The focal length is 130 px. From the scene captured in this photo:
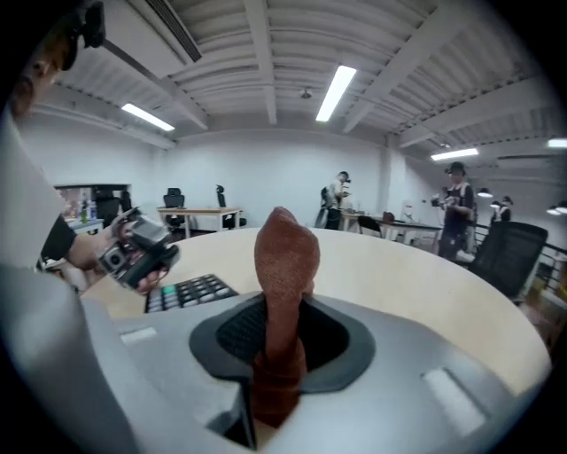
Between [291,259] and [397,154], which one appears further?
[397,154]

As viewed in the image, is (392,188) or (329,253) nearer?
(329,253)

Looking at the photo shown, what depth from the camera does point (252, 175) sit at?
3099 millimetres

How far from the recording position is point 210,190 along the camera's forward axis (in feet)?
10.367

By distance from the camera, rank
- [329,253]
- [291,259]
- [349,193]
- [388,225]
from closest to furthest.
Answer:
[291,259]
[329,253]
[388,225]
[349,193]

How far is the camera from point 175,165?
302.5 cm

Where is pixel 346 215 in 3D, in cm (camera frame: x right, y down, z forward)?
(114.9, -21.3, 231.5)

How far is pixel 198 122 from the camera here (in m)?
2.403

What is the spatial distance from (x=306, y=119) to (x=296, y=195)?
1.966 m

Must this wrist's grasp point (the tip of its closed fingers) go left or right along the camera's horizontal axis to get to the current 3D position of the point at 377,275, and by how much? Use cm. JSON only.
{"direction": "right", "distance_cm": 26.1}

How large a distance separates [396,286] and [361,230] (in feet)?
6.442

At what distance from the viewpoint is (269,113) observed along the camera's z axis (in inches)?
94.74

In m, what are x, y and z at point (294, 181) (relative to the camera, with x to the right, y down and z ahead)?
(0.257, -1.093, 3.130)

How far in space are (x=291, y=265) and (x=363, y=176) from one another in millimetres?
3894

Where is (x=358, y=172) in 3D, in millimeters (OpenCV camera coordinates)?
(1922, -1401, 3069)

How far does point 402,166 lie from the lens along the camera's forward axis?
109.55 inches

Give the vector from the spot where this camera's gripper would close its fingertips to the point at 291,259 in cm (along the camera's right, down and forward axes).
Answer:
(1.2, -3.3, -2.6)

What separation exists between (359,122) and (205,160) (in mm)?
4097

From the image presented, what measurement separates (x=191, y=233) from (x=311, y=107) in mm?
4191

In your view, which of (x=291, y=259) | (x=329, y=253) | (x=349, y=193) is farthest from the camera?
(x=349, y=193)

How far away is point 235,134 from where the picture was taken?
2894mm

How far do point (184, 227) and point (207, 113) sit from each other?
300.5cm

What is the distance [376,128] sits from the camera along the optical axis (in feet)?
8.684

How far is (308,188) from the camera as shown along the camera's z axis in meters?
3.162

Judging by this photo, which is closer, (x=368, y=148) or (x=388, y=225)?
(x=388, y=225)

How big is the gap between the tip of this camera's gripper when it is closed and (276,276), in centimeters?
3.5

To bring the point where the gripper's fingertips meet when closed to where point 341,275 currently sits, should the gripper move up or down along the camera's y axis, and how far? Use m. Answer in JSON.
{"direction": "down", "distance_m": 0.073}
